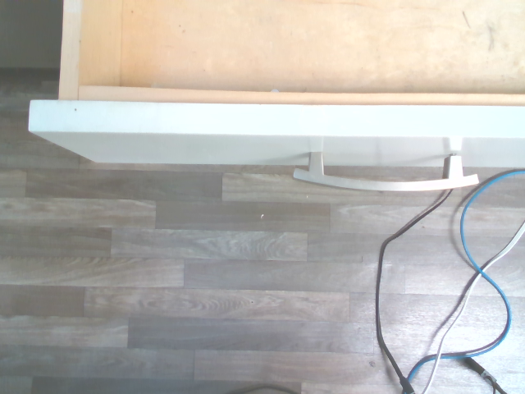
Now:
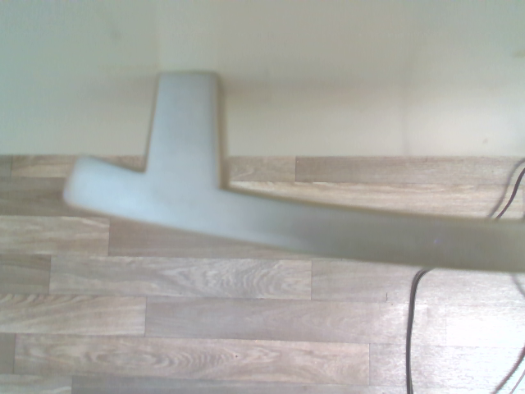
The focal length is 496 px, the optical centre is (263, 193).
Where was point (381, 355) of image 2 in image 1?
[358, 300]
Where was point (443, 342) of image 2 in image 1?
[402, 291]
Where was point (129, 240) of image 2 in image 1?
[171, 216]
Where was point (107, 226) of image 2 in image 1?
[154, 206]
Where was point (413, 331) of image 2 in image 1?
[381, 283]
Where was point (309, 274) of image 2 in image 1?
[306, 242]
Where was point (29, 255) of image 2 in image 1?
[95, 228]
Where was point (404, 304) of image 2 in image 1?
[375, 263]
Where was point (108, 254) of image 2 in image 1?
[155, 227]
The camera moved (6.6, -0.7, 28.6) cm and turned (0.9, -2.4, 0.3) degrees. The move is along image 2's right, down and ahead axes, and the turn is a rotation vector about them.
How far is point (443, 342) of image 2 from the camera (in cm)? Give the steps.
Match in image 1: (402, 291)
Lens distortion: small
Corrected for the turn = (402, 291) rotated by (-0.9, 2.4, -0.3) degrees = (426, 300)
Shift in y = 300 - 342 = -42 px
Pixels from centre = 300 - 193 = 107 px
Depth = (focal length * move down - pixels from centre * move ahead) / shift = (496 * (-0.7) - 107 * 28.6) / (-42) = (-347.2 - 3060.2) / (-42) = -3407.4 / (-42) = 81.1 cm
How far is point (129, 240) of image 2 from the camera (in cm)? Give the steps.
Match in image 1: (171, 216)
Lens distortion: small
Corrected for the turn = (171, 216) rotated by (-0.9, 2.4, -0.3) degrees = (192, 224)
Shift in x = 192 - 129 = 63 px
Pixels from centre = 192 - 263 = -71 px
Depth = (focal length * move right - pixels from centre * move ahead) / shift = (496 * 6.6 - (-71) * 28.6) / 63 = (3273.6 - (-2030.6)) / 63 = 5304.2 / 63 = 84.2 cm
